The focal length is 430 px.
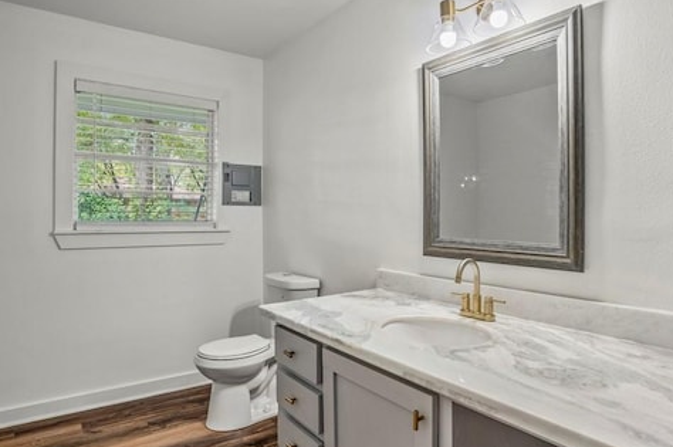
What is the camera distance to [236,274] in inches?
126

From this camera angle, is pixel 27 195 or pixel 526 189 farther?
pixel 27 195

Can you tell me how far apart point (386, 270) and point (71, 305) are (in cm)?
192

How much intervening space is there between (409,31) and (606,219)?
123 centimetres

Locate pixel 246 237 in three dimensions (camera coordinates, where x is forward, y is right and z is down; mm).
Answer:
(3253, -660, 106)

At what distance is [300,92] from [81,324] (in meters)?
1.96

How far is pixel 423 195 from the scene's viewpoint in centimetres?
190

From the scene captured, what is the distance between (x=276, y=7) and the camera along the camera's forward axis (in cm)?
250

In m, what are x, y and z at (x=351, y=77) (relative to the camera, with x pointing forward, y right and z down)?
(2.37, 0.09, -0.80)

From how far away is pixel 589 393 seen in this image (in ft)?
2.81

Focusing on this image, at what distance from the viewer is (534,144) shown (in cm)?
148

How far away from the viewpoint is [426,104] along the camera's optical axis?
1.86 m

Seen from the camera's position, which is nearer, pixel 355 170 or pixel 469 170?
pixel 469 170

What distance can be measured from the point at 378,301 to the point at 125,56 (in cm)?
228

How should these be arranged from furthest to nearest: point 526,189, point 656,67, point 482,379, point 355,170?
1. point 355,170
2. point 526,189
3. point 656,67
4. point 482,379

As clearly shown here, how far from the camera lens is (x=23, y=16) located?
99.9 inches

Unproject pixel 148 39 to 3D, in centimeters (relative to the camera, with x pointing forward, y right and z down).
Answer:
(289, -121, -120)

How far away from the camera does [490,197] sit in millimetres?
1636

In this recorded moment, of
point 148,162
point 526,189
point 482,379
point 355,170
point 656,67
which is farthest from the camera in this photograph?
point 148,162

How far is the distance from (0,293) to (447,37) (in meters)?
2.67

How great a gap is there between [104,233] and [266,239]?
1.05 metres

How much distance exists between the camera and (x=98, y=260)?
2.74m

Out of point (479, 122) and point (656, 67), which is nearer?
point (656, 67)
